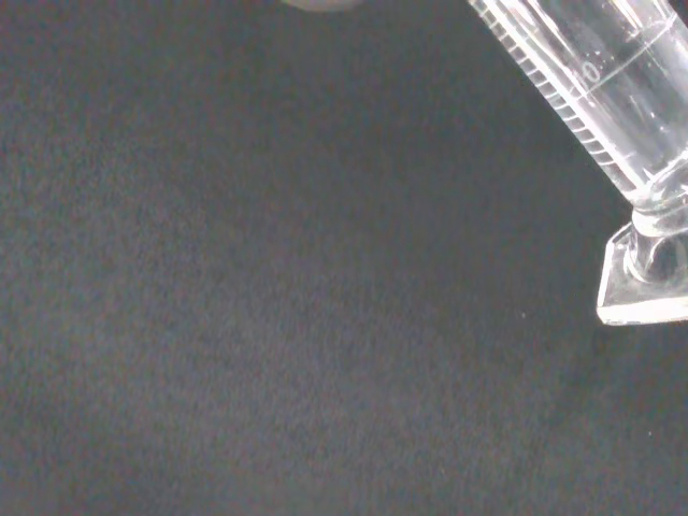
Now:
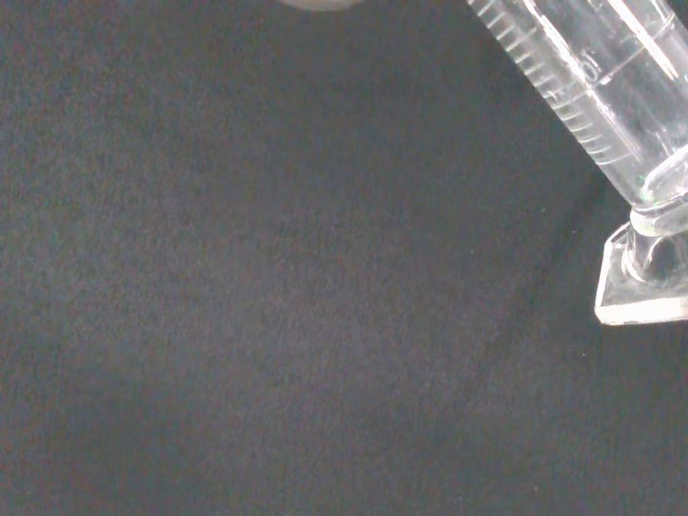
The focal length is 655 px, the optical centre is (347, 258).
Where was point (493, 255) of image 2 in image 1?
[547, 320]
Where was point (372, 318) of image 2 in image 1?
[414, 386]
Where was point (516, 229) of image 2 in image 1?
[571, 292]
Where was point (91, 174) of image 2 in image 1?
[126, 228]
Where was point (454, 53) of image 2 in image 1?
[502, 107]
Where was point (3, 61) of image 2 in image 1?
[46, 114]
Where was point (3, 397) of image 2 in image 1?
[21, 462]
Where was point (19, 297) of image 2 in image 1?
[45, 354]
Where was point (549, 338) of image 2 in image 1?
[611, 414]
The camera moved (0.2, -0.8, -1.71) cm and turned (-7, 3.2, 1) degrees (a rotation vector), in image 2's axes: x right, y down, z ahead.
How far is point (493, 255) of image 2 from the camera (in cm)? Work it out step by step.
Match in image 1: (547, 320)
Lens distortion: small
Corrected for the turn = (547, 320) rotated by (7, -3.2, -1) degrees = (507, 236)
Parallax in y = 236 - 255 = -19 px
Pixels from centre = 236 - 258 = -22 px
Depth = (focal length × move down - pixels from centre × move ahead) / parallax = (655 × (-0.8) - (-22) × (-1.71)) / (-19) = (-524 - 37.62) / (-19) = -561.62 / (-19) = 29.6 cm
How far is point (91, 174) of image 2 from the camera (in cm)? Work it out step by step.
Match in image 1: (126, 228)
Lens distortion: small
Corrected for the turn = (126, 228) rotated by (7, -3.2, -1) degrees = (80, 150)
Parallax in y = 150 - 174 = -24 px
Pixels from centre = 150 - 258 = -108 px
Depth = (focal length × move down - pixels from centre × move ahead) / parallax = (655 × (-0.8) - (-108) × (-1.71)) / (-24) = (-524 - 184.68) / (-24) = -708.68 / (-24) = 29.5 cm
